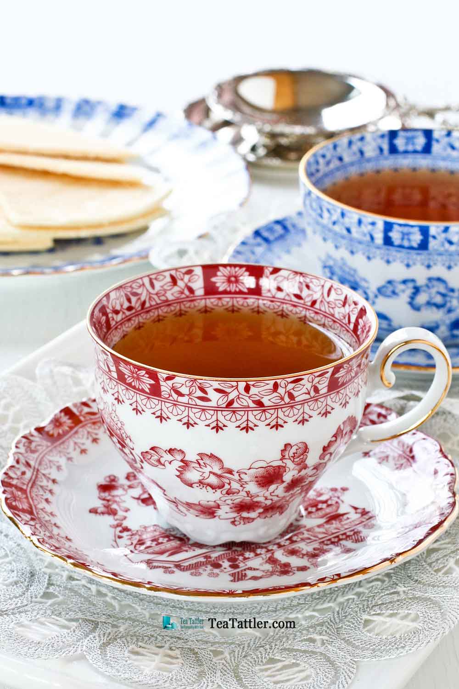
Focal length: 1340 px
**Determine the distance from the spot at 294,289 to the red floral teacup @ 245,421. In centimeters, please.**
7.6

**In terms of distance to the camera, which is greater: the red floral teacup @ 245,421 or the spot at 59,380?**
spot at 59,380

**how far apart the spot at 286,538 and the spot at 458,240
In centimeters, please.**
14.4

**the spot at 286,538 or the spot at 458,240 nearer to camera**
spot at 286,538

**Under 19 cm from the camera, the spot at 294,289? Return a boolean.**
False

